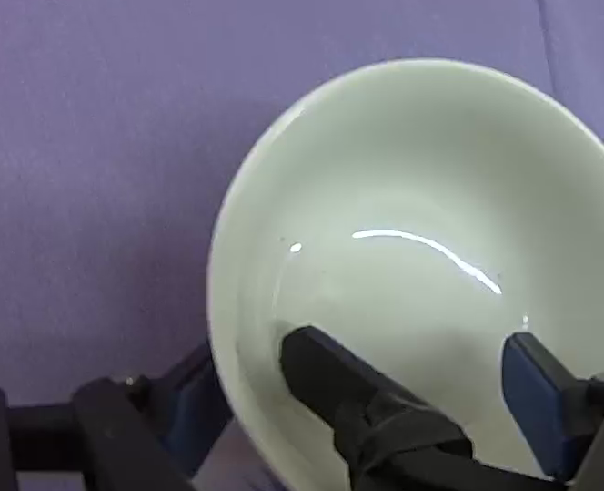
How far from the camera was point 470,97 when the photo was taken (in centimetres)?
14.4

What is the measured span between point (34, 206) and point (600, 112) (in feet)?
0.860

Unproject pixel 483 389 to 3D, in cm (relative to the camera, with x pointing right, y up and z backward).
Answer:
(4.4, -3.6, -16.2)

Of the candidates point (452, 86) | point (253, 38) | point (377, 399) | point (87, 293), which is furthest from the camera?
point (253, 38)

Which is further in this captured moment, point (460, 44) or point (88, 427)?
point (460, 44)

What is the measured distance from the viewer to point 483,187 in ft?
0.528

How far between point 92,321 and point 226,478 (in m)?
0.052

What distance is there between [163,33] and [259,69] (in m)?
0.035

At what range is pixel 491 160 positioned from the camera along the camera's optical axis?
0.510 ft

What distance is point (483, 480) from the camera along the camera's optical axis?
3.77 inches

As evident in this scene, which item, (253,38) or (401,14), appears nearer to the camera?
(253,38)

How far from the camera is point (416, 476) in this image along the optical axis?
0.319 feet

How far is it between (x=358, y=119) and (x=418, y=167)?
0.081 feet

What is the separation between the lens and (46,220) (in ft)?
0.559

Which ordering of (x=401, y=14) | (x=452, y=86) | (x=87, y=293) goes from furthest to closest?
(x=401, y=14) → (x=87, y=293) → (x=452, y=86)

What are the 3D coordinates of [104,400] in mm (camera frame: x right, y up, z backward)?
(-31, -24, -99)

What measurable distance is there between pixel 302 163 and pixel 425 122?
0.103 feet

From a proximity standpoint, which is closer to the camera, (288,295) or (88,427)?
(88,427)

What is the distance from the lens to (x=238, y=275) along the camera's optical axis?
0.130 metres

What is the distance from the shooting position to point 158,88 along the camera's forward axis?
0.658 feet

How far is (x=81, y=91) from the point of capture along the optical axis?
0.188 metres

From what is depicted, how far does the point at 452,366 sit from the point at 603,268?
0.145 feet

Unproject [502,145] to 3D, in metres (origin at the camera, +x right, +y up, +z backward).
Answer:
(0.046, 0.023, -0.151)
